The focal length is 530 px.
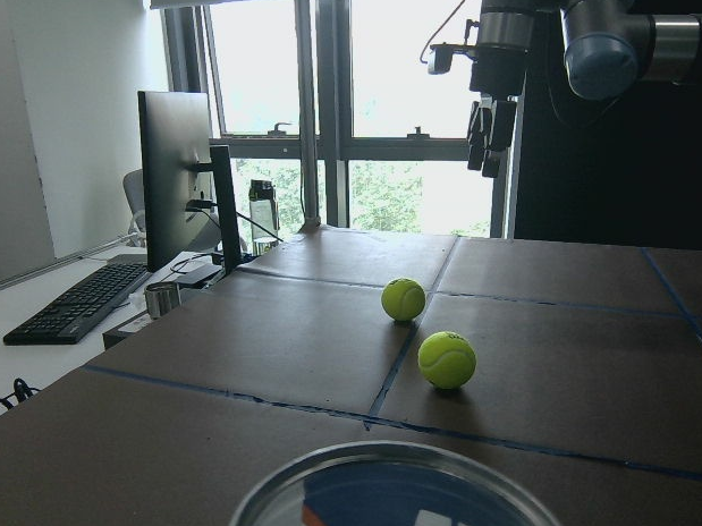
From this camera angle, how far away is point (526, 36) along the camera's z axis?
2.284 feet

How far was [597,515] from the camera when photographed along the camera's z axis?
0.435m

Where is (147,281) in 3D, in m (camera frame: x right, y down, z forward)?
(-0.499, 0.046, 1.299)

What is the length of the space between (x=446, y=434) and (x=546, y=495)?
0.116 m

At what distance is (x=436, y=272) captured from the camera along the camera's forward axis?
3.397 feet

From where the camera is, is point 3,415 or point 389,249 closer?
point 3,415

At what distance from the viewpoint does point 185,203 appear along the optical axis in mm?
1122

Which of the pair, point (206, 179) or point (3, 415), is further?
point (206, 179)

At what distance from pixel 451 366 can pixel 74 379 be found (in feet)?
1.547

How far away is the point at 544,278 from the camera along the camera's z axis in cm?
99.3

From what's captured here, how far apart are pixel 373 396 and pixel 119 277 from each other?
917mm

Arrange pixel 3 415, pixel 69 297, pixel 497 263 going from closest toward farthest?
pixel 3 415, pixel 497 263, pixel 69 297

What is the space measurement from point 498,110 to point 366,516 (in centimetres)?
53.1

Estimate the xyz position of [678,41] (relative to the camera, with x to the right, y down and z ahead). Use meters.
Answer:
(0.389, -0.264, 0.625)

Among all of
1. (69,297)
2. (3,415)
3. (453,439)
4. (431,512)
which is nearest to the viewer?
(431,512)

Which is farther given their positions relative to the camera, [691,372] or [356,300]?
[356,300]

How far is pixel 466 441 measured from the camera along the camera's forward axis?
532 millimetres

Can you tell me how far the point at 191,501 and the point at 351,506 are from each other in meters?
0.140

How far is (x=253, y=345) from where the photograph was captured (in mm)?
747

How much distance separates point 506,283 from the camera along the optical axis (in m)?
0.970

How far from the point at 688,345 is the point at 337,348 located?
485mm

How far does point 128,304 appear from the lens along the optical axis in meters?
1.176

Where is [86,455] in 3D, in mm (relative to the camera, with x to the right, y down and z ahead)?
(-263, 192, 523)
